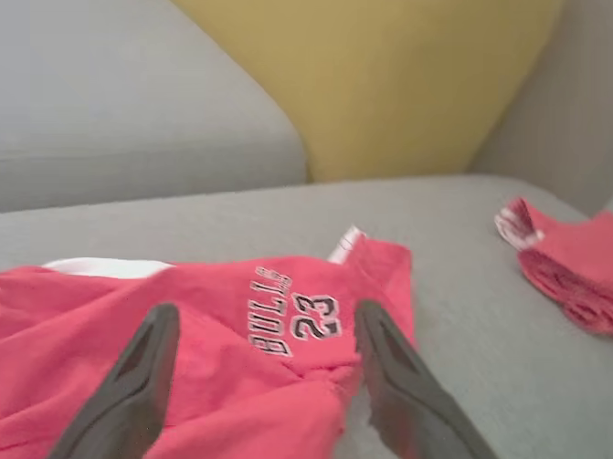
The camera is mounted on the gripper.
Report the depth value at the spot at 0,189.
around 417 mm
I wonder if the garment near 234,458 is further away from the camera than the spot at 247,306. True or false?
false
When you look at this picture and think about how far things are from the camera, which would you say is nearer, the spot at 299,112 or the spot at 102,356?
the spot at 102,356
